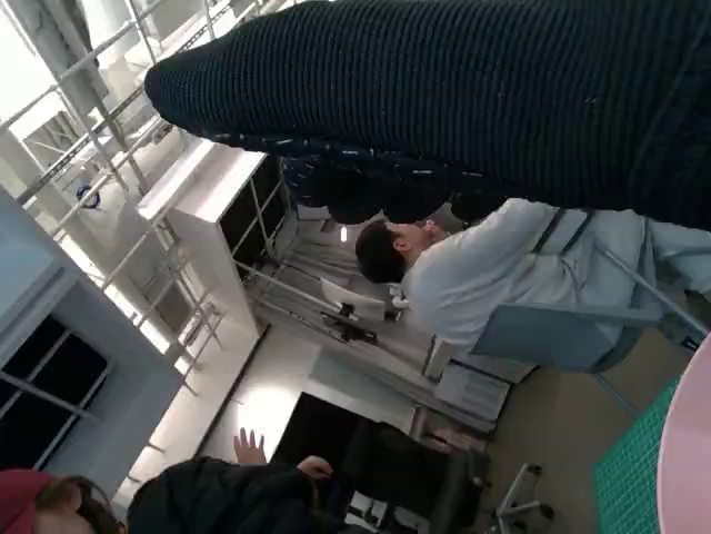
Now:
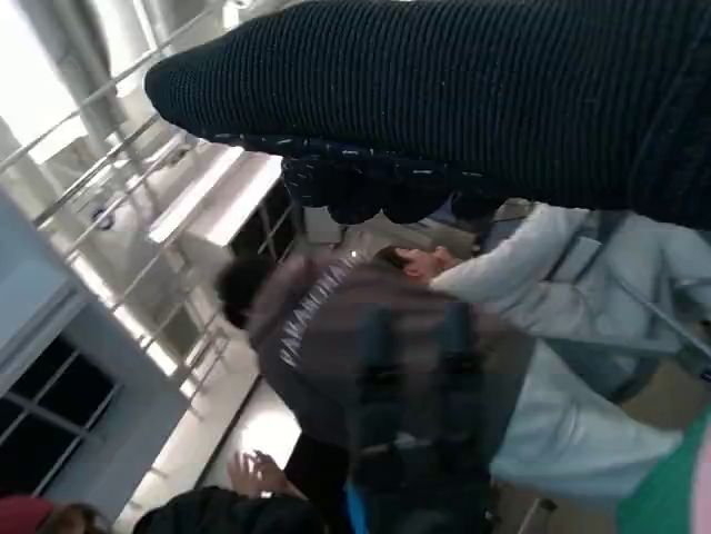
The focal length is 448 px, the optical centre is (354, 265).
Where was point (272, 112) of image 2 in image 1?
on the gripper
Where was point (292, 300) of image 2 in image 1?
moved
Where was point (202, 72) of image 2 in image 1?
on the gripper
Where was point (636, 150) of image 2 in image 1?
on the gripper
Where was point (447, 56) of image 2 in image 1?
on the gripper
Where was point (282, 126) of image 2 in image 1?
on the gripper
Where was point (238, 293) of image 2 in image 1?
moved
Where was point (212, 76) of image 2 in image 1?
on the gripper
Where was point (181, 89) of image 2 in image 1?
on the gripper
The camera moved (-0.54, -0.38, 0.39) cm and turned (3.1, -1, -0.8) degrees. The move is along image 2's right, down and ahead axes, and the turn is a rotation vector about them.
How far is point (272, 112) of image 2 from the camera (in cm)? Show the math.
Same point in image 1: it moves with the camera, so can't triangulate
Depth by eye ≈ 7.5 cm
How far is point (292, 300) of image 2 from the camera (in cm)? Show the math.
Same point in image 1: it moved, so can't triangulate
Depth by eye ≈ 69.7 cm
